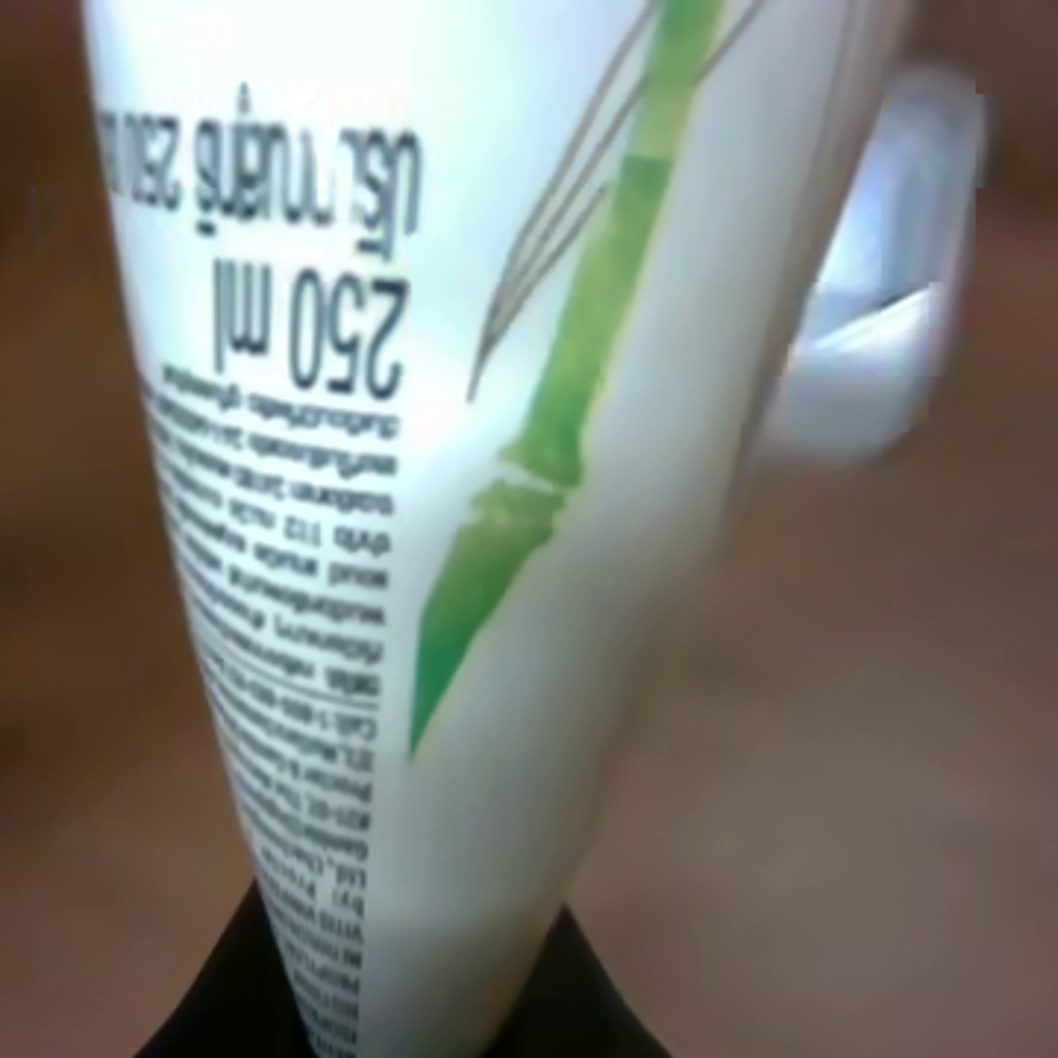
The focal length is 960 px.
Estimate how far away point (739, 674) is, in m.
0.368
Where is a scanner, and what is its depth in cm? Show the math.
Location: (891, 295)
Edge pixels: (831, 457), (966, 77)
Size in the image = √((966 − 831)² + (457 − 77)²) = 403 px
Actual size ≈ 14.7 cm
Depth = focal length × actual size ÷ size in the image = 960 × 14.7 ÷ 403 = 35.0 cm
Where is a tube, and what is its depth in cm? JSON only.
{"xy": [351, 442], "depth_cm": 5.9}
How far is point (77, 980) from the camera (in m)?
0.374
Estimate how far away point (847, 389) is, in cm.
36.3
